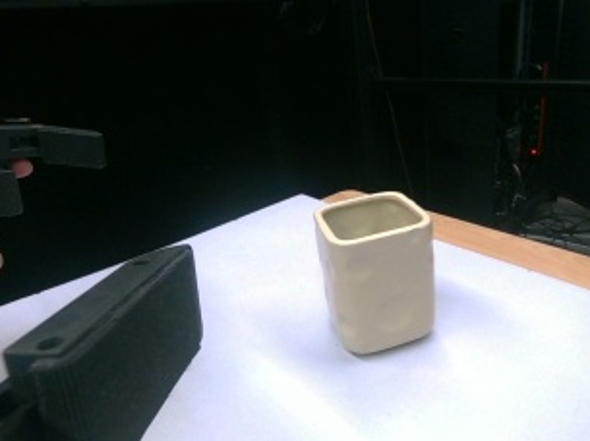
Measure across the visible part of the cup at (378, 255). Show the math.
Real size: about 13.1 cm
Opposite edges: (368, 194), (393, 346)
Apparent size = sqrt((393 - 368)^2 + (346 - 194)^2) = 154 px
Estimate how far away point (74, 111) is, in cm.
105.4
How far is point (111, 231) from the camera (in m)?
1.175
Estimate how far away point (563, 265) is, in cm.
47.4
